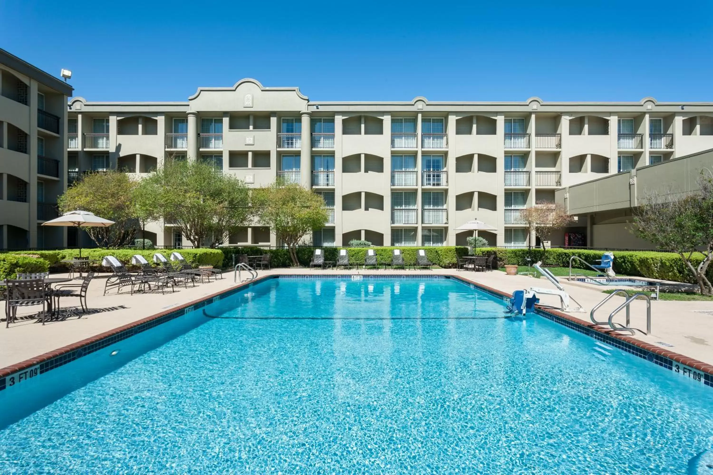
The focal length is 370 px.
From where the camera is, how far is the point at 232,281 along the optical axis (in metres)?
14.4

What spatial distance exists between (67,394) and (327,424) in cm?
335

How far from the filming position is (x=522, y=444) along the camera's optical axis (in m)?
3.72

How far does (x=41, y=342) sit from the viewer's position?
5.69 meters

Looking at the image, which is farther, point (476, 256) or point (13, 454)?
point (476, 256)

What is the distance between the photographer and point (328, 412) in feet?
14.3

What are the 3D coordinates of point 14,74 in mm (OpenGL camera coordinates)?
(-17840, 8495, -19453)

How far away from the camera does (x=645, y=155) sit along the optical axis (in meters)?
25.1

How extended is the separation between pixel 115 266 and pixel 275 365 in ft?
30.8

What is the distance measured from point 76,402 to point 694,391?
24.9ft

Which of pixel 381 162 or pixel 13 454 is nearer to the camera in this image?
pixel 13 454

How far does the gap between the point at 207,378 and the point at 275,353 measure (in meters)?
1.32

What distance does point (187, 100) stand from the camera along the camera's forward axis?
25828 mm

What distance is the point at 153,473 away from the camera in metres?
3.21

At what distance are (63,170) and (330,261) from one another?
17486 mm

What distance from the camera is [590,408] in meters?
4.46

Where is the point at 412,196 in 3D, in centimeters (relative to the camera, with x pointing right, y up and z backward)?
(398, 291, -2644)

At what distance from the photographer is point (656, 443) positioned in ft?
12.3

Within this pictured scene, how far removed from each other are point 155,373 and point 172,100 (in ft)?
84.3

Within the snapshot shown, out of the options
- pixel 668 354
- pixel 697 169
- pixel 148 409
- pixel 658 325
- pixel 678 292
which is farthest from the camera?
pixel 697 169

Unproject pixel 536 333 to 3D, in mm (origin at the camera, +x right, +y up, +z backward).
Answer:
(3756, -1998, -7773)

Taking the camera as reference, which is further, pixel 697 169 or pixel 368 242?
pixel 368 242

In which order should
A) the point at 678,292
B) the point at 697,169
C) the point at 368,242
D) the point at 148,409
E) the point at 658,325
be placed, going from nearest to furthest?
the point at 148,409 → the point at 658,325 → the point at 678,292 → the point at 697,169 → the point at 368,242
